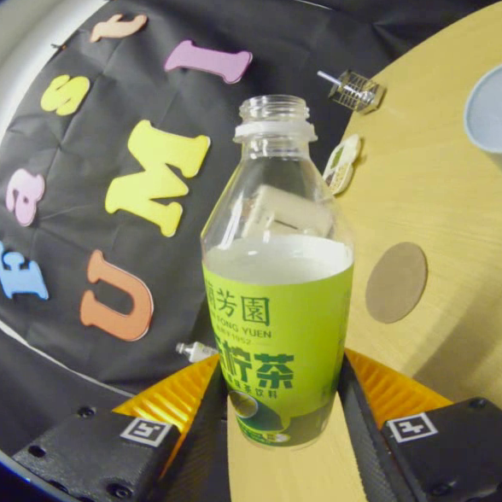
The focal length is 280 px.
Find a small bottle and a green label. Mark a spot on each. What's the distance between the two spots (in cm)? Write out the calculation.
Small bottle: pixel (277, 235), depth ≈ 9.1 cm
Green label: pixel (281, 323), depth ≈ 9.1 cm
Gap across the image ≈ 3.4 cm
Depth gap = 9.1 − 9.1 = 0.0 cm
Straight-line distance = √(gap across the image² + depth gap²) = √(3.4² + 0.0²) = 3.4 cm
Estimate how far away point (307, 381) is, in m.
0.10
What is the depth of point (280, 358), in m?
0.09
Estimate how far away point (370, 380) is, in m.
0.10
